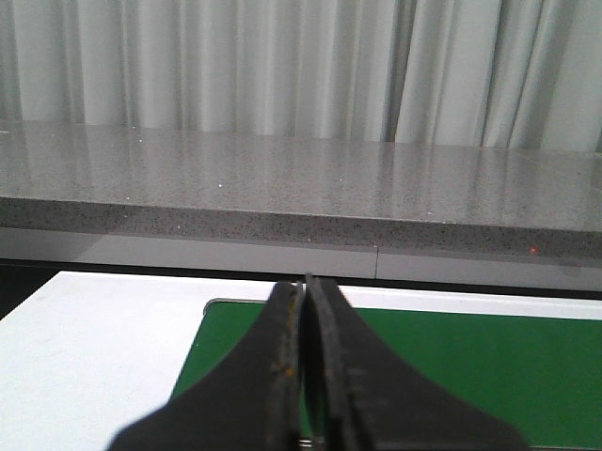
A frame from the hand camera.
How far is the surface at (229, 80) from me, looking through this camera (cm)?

115

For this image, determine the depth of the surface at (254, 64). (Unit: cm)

114

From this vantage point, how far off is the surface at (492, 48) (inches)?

43

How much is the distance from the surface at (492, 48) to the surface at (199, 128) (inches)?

29

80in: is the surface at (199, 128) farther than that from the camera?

No.

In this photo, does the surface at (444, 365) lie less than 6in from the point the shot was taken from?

No.

